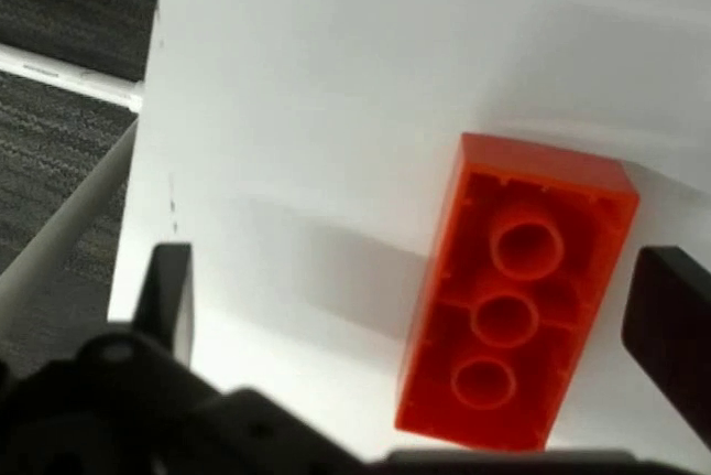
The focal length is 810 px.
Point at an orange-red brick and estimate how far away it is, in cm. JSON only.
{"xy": [510, 312], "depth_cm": 17.4}
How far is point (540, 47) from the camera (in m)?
0.170
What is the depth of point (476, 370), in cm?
18.1
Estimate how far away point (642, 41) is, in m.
0.165
